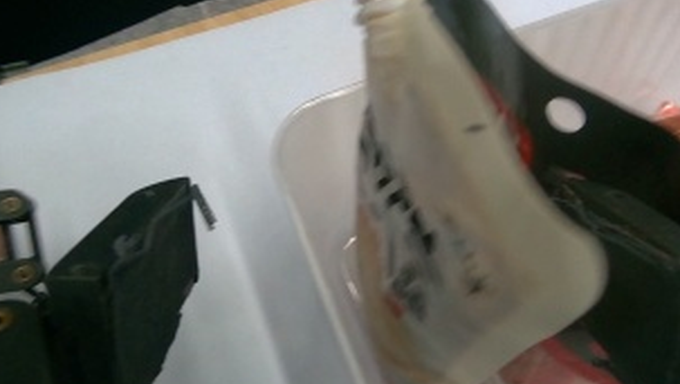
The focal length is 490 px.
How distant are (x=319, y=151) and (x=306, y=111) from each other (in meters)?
0.020

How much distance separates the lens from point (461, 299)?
0.332 feet

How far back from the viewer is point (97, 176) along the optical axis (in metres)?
0.274

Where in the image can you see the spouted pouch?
[452, 236]

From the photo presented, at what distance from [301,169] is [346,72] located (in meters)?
0.143

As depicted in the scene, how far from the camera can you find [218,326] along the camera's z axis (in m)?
0.224

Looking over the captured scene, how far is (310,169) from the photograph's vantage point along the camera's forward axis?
0.184m

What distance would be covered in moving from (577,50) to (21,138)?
31.2 cm

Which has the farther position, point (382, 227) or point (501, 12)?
point (501, 12)

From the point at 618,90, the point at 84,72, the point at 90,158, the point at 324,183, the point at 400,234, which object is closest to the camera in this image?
the point at 400,234

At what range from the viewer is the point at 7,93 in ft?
1.037

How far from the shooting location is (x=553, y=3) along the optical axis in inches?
13.04

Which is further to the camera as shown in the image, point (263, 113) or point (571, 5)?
point (571, 5)

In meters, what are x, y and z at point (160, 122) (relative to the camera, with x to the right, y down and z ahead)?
(-0.109, -0.042, 0.293)

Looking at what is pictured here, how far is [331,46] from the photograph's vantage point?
32.0 cm

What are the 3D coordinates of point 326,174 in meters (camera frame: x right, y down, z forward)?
(-0.005, -0.007, 0.194)

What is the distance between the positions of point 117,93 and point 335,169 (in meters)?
0.189

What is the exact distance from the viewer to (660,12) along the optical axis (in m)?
0.209
